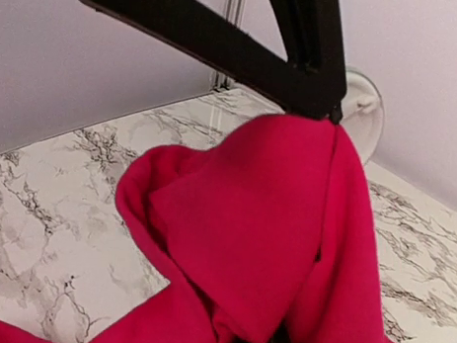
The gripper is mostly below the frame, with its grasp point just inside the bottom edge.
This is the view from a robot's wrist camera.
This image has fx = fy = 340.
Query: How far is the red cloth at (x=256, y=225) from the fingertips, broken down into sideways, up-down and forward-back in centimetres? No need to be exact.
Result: right 0 cm / up 4 cm / forward 1 cm
